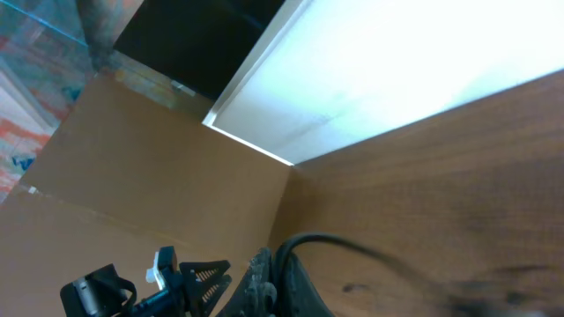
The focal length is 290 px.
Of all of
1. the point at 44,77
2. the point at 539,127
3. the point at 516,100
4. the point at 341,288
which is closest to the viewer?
the point at 539,127

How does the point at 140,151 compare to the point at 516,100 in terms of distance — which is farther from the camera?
the point at 140,151

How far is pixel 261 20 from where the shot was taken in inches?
37.35

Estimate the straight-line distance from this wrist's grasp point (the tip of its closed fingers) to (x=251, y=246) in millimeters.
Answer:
993

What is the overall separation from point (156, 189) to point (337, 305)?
64.8 cm

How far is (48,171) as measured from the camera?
0.804m

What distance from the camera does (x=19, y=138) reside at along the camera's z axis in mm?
1948

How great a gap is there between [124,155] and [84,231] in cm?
24.6

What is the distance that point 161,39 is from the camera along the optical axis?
970 mm

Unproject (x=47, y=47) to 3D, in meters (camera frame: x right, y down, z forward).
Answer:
(-1.771, -0.847, 2.157)

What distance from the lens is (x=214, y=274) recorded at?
46.4cm

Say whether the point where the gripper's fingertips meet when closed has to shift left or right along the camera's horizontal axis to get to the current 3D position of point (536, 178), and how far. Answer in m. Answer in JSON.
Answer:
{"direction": "right", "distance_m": 0.365}

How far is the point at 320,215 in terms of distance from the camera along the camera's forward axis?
2.756 ft

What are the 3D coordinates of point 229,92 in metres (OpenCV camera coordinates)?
(-0.144, -0.188, 0.822)

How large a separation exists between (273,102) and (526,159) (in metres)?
0.552

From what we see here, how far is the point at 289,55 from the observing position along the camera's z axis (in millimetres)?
601

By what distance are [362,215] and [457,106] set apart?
1.021 feet

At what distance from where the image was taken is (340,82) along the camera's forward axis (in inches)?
24.77

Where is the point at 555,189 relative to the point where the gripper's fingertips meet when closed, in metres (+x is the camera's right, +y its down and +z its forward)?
(0.368, 0.007, 0.283)

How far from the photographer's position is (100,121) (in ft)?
2.916

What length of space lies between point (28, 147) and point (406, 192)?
2430mm

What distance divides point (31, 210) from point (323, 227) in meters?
0.802

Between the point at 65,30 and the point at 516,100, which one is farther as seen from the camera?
the point at 65,30

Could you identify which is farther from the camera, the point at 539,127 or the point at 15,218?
the point at 15,218

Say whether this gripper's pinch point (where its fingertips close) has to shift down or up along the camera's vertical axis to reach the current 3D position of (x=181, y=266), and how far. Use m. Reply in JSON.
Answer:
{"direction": "down", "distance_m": 0.137}

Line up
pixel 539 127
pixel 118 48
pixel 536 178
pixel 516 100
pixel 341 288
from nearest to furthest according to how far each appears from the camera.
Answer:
pixel 536 178 → pixel 539 127 → pixel 516 100 → pixel 341 288 → pixel 118 48

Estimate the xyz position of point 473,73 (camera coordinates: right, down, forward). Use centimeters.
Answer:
(34.3, -15.0, 50.1)
